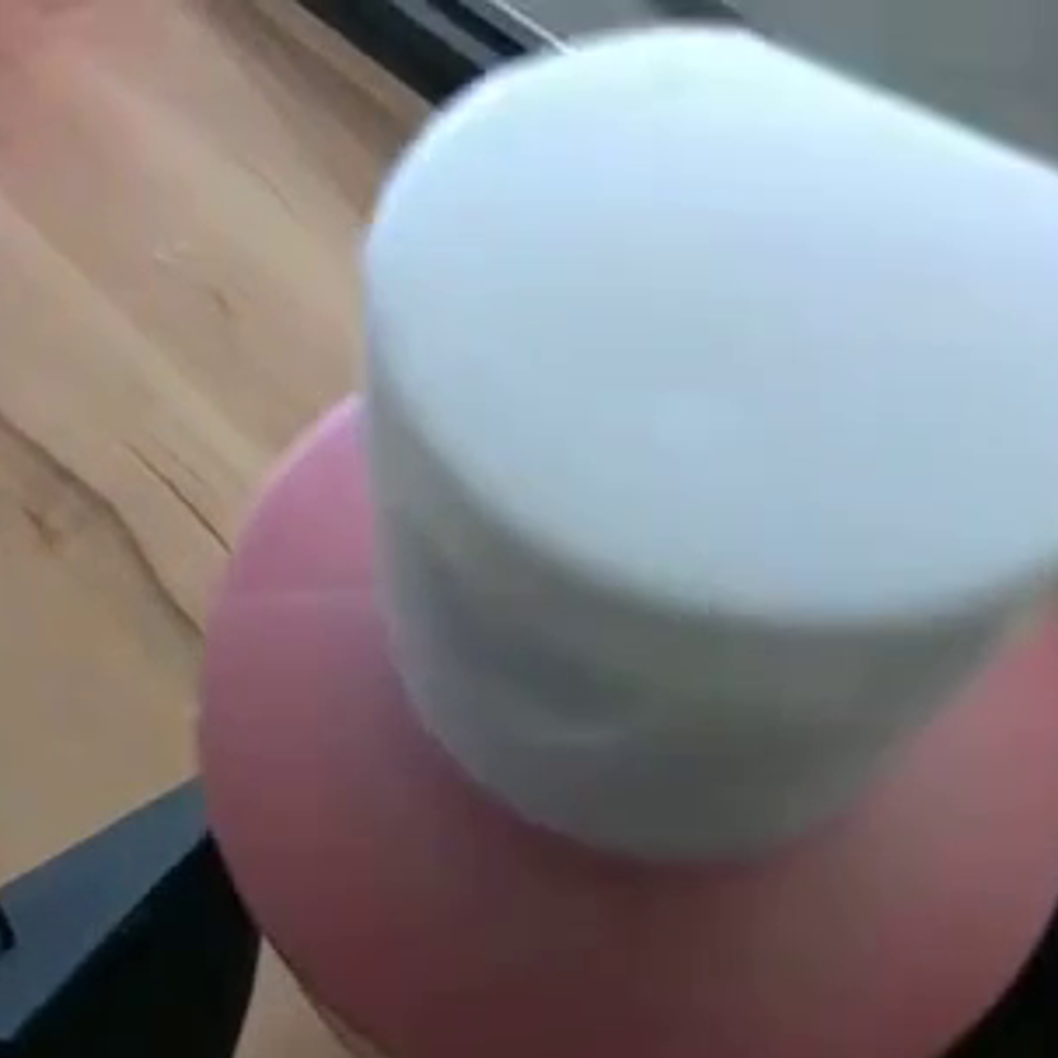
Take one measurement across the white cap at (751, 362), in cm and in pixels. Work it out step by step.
Real size ~ 3.6 cm
Edge pixels: (550, 827), (870, 90)
Apparent size = sqrt((870 - 550)**2 + (827 - 90)**2) = 803 px
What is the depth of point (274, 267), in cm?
25.5
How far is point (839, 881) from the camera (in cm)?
6.3
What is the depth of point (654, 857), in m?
0.061
